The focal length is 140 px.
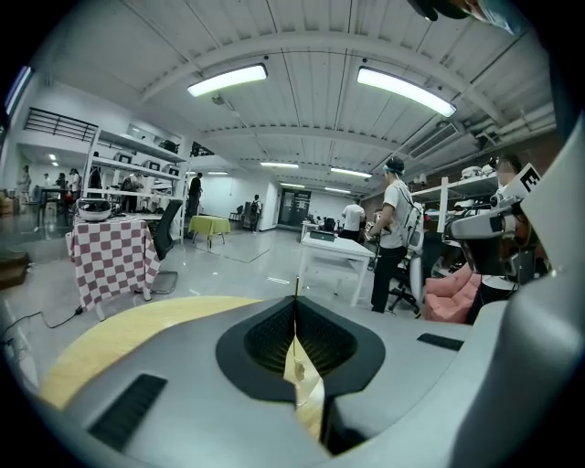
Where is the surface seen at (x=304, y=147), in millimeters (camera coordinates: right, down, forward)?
(340, -2409, 3623)

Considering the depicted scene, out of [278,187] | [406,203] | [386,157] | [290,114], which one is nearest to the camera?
[406,203]

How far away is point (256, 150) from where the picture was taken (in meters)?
4.124

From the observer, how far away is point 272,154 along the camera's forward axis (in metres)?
4.398

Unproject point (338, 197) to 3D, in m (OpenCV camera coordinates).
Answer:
(1.710, -1.249, 4.969)

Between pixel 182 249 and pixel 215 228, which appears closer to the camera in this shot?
pixel 182 249

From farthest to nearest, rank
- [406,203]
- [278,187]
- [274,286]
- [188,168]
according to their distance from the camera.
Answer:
1. [278,187]
2. [188,168]
3. [274,286]
4. [406,203]

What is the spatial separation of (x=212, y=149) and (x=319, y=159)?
3.429 meters

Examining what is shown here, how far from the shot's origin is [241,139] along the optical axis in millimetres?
3438

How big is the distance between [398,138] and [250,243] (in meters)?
4.565

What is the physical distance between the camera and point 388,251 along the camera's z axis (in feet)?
3.966

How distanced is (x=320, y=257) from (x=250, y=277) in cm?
114.0

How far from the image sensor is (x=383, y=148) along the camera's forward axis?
2.447 meters

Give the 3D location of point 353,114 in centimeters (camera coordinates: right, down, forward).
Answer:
(111.2, -215.4, 198.5)

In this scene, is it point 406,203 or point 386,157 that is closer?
point 406,203

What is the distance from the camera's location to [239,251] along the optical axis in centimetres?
306.9

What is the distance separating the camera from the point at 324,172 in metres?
4.663

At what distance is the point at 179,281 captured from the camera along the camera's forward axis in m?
1.431

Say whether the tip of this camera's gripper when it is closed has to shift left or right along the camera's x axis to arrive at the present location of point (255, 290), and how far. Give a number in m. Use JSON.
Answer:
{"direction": "left", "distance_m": 0.498}

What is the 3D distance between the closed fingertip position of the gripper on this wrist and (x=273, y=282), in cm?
202.2

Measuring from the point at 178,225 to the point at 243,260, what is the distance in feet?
6.098

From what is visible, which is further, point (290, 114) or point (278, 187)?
point (278, 187)

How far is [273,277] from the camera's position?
214.7 cm

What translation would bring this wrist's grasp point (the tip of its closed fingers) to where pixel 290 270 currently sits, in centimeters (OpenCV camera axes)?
(-6.1, 68.2, 243.2)

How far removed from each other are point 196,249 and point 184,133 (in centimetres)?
287.7

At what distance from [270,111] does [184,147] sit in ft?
7.562

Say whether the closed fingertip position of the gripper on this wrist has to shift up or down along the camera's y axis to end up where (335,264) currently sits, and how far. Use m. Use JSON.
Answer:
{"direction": "down", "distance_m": 0.288}
